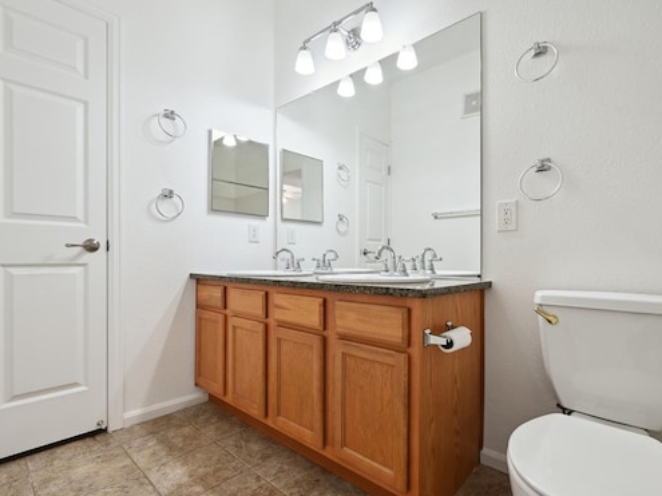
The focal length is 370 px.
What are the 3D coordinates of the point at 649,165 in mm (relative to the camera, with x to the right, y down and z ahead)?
(1049, -273, 1142)

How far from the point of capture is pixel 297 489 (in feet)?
4.53

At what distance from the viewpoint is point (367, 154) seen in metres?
2.09

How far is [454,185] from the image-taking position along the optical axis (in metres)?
1.67

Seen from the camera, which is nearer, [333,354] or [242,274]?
[333,354]

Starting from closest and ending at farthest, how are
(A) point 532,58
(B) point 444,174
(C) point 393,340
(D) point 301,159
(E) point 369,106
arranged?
(C) point 393,340
(A) point 532,58
(B) point 444,174
(E) point 369,106
(D) point 301,159

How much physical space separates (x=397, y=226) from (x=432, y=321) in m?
0.83

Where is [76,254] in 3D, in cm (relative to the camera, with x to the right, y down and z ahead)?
(-119, 4, 183)

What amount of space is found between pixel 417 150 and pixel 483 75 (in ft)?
1.43

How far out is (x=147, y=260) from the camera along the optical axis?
2.05 meters

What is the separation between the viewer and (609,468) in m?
0.80

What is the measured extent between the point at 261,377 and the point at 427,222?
107 centimetres

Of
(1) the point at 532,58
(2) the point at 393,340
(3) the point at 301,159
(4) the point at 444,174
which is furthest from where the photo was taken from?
(3) the point at 301,159

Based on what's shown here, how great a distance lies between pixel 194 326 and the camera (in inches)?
87.5

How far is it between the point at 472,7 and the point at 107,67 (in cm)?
177

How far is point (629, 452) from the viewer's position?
2.78ft

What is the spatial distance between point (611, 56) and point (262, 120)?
6.51 ft

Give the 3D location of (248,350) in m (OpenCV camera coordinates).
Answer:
(-0.39, 0.49, 1.77)

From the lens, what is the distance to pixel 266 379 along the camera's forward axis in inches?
65.7

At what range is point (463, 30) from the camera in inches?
64.0

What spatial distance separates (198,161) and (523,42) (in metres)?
1.78

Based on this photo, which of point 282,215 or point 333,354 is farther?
point 282,215

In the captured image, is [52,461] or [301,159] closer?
[52,461]
